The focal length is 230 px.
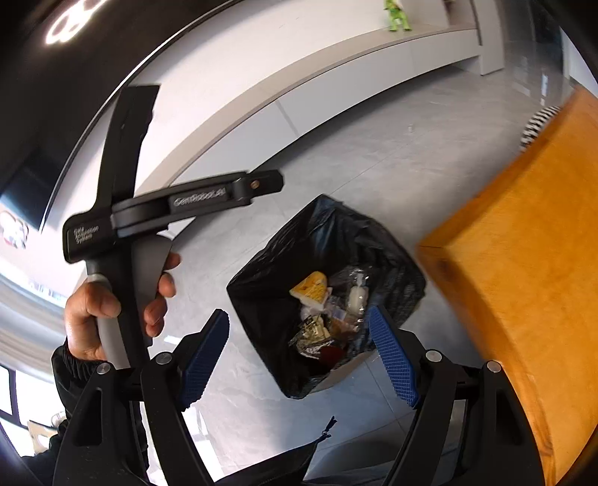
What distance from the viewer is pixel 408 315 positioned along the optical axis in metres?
0.340

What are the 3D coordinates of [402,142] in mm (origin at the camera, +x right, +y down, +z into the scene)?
(402, -425, 754)

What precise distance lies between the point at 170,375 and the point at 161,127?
3.355 feet

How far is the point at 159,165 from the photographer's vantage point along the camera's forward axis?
841mm

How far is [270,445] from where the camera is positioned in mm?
500

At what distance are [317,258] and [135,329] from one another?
1.639 feet

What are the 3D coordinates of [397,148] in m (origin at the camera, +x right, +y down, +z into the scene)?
(0.373, -0.393, 0.753)

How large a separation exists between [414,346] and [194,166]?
803mm

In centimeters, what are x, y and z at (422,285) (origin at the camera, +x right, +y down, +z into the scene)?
(20.4, 5.6, 33.8)

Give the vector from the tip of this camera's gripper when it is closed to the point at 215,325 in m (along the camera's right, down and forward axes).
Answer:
(-0.039, -0.003, -0.033)

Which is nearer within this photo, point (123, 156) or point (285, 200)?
point (123, 156)

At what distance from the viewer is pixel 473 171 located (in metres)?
0.575

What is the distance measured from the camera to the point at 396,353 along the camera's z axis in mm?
80

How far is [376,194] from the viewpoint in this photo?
0.711m

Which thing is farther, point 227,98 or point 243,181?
point 227,98

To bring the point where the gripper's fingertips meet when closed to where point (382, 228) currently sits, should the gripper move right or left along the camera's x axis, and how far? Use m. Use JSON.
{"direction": "right", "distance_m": 0.139}

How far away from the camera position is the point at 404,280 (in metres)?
0.317

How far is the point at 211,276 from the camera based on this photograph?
91.0cm

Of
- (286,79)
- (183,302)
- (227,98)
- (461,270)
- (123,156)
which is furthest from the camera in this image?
(183,302)

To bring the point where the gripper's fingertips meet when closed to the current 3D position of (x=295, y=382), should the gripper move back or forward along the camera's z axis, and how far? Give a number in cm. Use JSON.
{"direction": "forward", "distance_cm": 25.8}

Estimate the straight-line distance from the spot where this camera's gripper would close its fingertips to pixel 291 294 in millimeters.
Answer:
491

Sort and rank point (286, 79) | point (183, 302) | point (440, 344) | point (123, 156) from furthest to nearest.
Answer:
1. point (183, 302)
2. point (286, 79)
3. point (440, 344)
4. point (123, 156)

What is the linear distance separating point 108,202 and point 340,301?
54.9 cm

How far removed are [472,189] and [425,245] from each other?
64.0 cm

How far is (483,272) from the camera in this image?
12.5 centimetres

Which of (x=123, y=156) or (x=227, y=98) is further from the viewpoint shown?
(x=227, y=98)

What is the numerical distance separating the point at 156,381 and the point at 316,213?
1.665 ft
